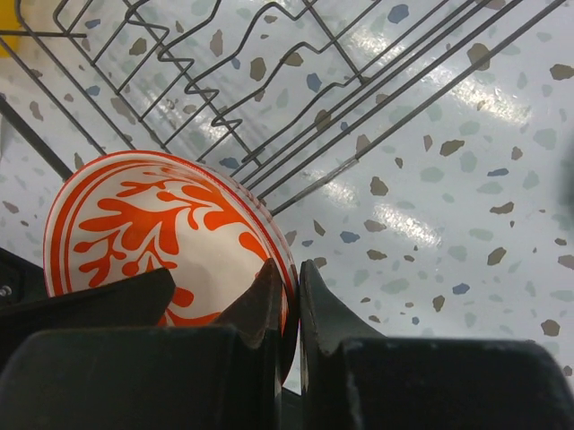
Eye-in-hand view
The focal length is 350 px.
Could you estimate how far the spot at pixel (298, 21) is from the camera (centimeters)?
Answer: approximately 28.1 cm
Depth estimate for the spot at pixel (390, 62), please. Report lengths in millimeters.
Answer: approximately 280 mm
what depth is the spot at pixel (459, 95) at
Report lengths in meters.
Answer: approximately 0.280 m
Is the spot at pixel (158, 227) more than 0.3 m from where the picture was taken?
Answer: no
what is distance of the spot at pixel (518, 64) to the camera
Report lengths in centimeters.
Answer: approximately 26.5 cm
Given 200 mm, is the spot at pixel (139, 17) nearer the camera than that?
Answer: no
